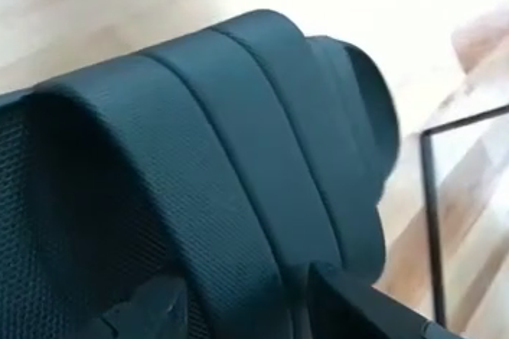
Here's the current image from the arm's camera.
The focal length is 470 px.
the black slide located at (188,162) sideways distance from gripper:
0.016 metres left.
